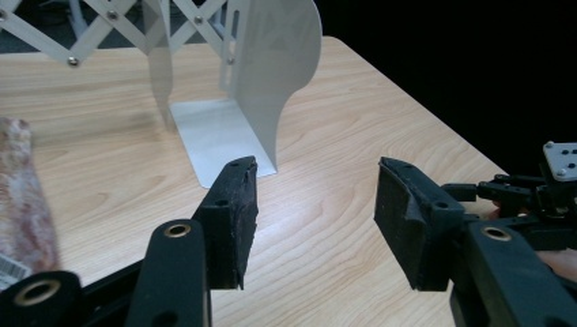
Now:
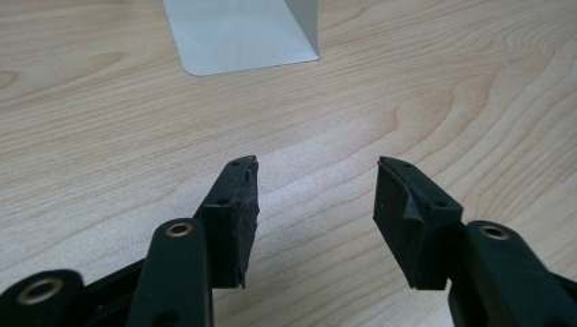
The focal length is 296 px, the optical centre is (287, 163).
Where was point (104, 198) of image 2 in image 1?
hidden
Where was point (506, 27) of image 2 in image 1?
[389, 141]
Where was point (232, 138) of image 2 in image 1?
hidden
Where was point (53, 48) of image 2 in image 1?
[123, 175]
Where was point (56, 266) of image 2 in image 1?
hidden
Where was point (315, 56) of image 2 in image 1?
[274, 171]
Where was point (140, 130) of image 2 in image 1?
hidden
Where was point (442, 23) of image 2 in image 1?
[350, 141]
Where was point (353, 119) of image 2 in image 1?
[297, 210]
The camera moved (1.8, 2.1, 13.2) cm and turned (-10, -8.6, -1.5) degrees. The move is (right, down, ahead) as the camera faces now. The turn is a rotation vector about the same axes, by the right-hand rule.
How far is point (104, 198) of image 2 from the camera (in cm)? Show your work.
In image 1: hidden, so can't triangulate
Estimated depth ≈ 12.3 cm
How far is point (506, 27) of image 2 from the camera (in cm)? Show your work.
In image 1: (389, 141)
Lens distortion: small
With the camera's turn undone = (389, 141) rotated by (10, 8.6, 1.5) degrees = (447, 88)
Parallax in y = 88 − 27 = 61 px
Pixels from centre = 88 − 163 = -75 px
Depth = (focal length × move down − pixels from centre × move ahead) ÷ parallax = (296 × 2.1 − (-75) × 13.2) ÷ 61 = (621.6 − (-990)) ÷ 61 = 1611.6 ÷ 61 = 26.4 cm
